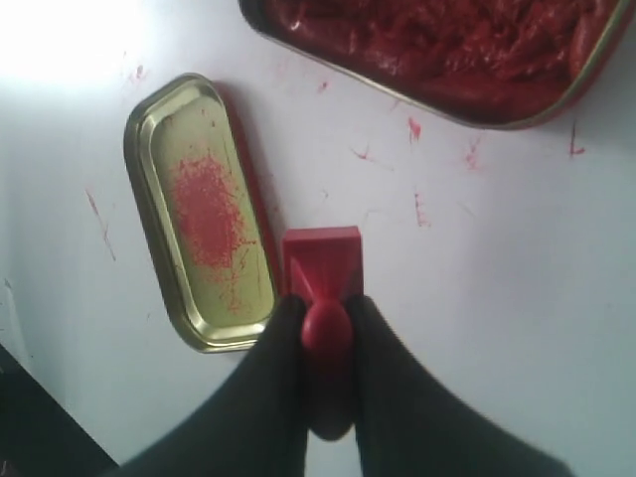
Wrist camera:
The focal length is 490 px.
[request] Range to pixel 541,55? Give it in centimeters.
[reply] 14.1
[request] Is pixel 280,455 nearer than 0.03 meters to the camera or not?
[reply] No.
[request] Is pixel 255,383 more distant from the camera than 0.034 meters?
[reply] Yes.
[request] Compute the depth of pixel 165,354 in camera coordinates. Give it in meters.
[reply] 0.291
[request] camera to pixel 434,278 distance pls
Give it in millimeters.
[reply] 173
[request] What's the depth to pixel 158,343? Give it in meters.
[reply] 0.294
